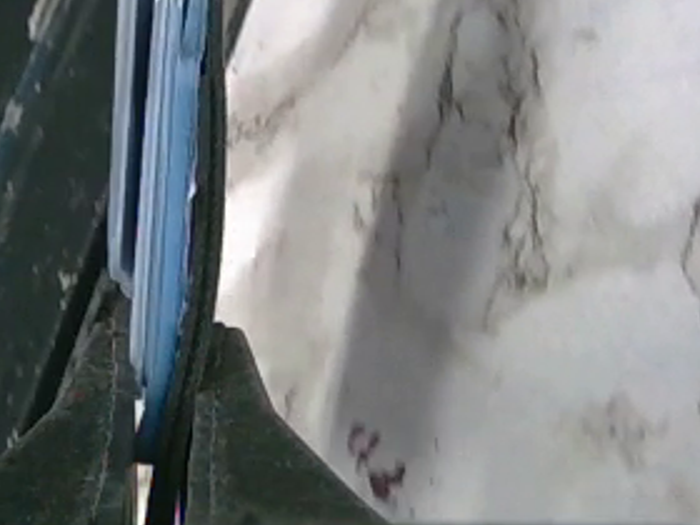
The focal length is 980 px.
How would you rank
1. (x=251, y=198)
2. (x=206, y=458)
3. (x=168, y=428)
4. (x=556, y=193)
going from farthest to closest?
1. (x=251, y=198)
2. (x=556, y=193)
3. (x=168, y=428)
4. (x=206, y=458)

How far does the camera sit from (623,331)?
221 mm

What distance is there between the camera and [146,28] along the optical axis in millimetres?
124

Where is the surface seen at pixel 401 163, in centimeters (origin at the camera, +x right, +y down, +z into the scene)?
(1.3, -2.6, 26.4)

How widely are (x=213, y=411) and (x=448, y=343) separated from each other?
0.136 metres

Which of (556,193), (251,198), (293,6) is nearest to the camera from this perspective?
(556,193)

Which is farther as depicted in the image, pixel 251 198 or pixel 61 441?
pixel 251 198

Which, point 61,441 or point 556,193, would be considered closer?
point 61,441

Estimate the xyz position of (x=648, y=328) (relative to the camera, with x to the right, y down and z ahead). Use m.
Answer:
(0.063, 0.014, 0.219)

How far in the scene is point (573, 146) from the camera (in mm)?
242

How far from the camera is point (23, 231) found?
1.072ft

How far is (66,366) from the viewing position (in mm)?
301

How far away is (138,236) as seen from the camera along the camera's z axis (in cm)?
11.8

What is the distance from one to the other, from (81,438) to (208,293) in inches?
0.96

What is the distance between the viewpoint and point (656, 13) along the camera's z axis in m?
0.245

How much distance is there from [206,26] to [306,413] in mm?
146

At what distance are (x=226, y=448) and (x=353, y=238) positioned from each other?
6.62 inches

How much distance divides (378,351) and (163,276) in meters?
0.135

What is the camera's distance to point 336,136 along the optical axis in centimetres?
27.8

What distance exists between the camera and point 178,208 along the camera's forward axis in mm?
117

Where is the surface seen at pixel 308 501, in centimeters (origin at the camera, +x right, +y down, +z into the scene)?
(-0.4, 2.0, 8.4)

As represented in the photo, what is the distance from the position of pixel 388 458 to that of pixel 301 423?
2.6 centimetres

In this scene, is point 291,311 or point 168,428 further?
point 291,311
